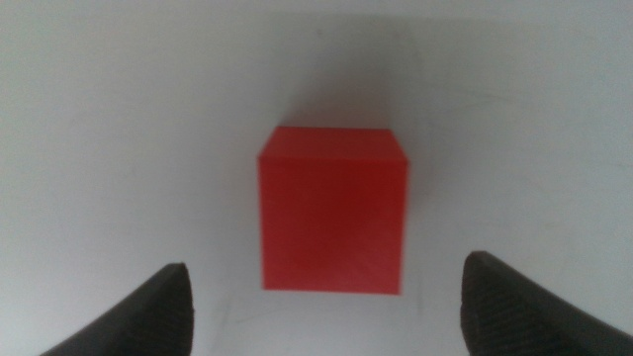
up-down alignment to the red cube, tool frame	up: 9 mm
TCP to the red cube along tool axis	28 mm
